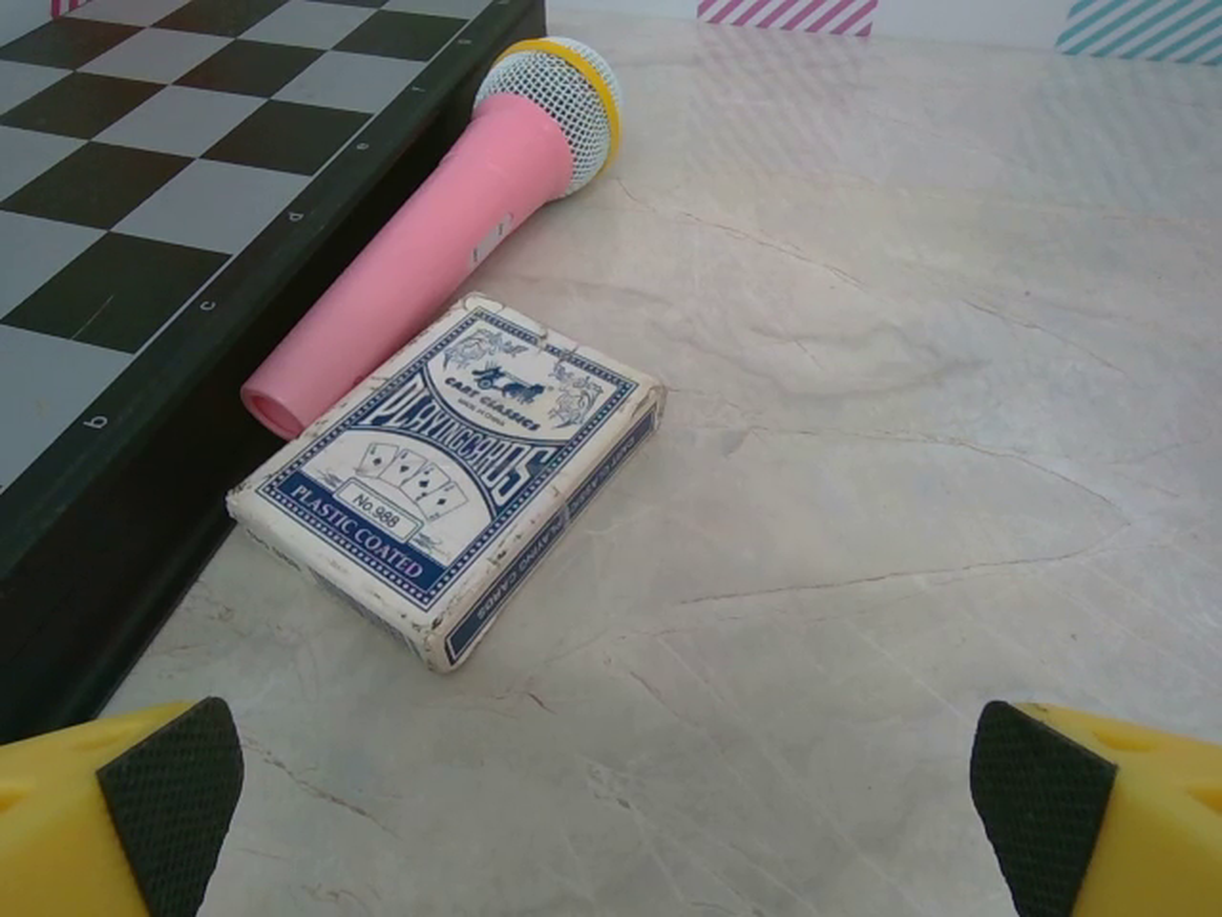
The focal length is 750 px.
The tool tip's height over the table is 6.4 centimeters.
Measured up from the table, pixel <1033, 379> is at 0.0 centimeters.
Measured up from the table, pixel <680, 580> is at 0.0 centimeters.
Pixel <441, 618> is 1.7 centimeters above the table.
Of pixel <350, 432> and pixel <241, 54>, pixel <350, 432> is lower.
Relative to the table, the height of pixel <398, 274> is 2.8 centimeters.
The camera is 15.8 centimeters above the table.
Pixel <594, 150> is 2.4 centimeters above the table.
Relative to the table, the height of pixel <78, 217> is 4.0 centimeters.
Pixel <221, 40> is 4.0 centimeters above the table.
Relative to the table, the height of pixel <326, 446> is 2.0 centimeters.
